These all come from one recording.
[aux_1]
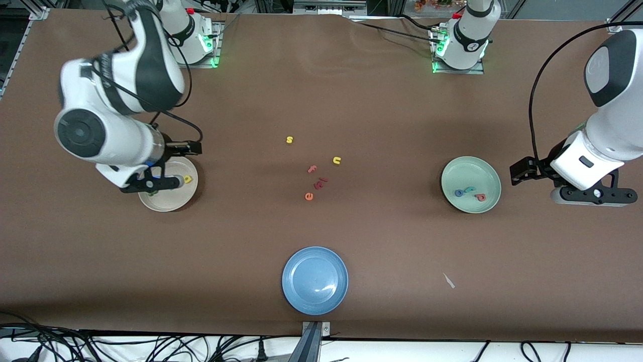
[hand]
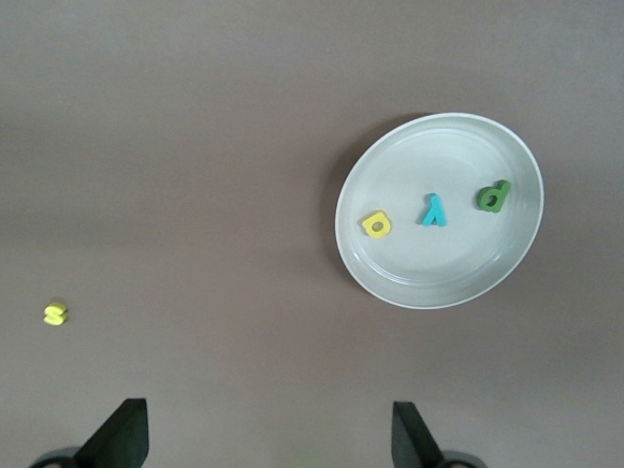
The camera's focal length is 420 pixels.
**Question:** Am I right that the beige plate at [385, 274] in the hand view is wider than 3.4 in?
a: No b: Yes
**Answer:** b

